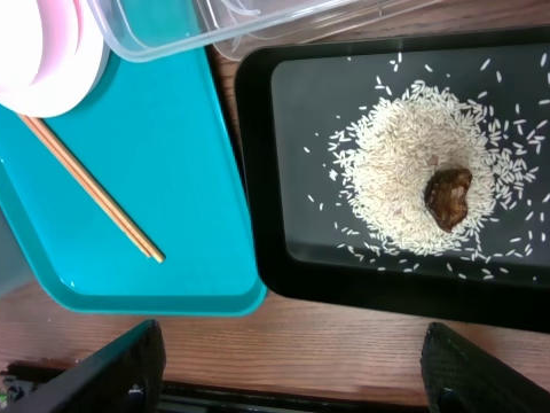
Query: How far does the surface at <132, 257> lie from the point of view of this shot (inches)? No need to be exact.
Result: The depth is 16 in.
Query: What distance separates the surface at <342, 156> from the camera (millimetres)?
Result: Looks like 281 mm.
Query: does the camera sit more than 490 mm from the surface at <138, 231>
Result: No
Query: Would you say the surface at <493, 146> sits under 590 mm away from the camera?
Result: Yes
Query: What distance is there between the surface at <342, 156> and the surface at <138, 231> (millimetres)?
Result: Roughly 221 mm in a straight line.
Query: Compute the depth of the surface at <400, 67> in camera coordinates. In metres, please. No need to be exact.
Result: It's 0.24 m away.
